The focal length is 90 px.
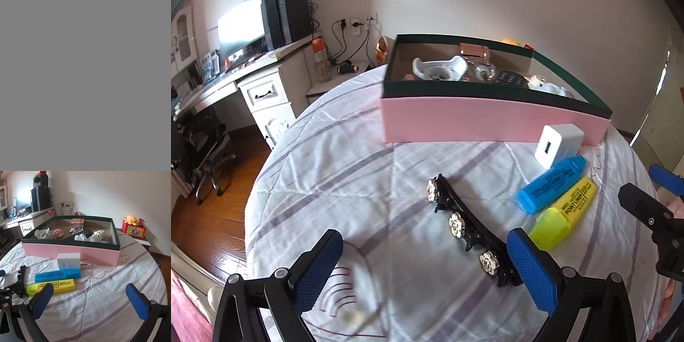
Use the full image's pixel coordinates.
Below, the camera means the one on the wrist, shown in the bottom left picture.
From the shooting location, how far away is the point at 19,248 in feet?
0.86

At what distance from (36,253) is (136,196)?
1.37 metres

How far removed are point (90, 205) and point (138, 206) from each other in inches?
28.03

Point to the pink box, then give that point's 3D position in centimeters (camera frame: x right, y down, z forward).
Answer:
(95, 255), at (2.2, -0.2, 19.0)

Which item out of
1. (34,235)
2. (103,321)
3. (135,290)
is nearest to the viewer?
(135,290)

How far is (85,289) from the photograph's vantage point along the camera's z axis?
6.02 inches

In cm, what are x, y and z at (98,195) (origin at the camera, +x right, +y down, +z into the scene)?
(17.0, -86.5, 97.7)

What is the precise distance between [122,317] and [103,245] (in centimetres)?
14.1

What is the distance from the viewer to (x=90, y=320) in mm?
106

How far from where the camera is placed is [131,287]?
0.09 meters

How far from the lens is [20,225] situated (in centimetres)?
87.1

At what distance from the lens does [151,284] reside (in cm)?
14.6

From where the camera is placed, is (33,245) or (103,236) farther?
(103,236)

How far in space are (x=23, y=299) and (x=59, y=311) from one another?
0.280 ft

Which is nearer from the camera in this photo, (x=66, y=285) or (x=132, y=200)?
(x=66, y=285)

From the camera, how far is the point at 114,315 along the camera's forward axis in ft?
0.36

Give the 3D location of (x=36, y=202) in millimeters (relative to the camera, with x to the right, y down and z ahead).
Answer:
(-659, -723, 854)

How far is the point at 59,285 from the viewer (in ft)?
0.48
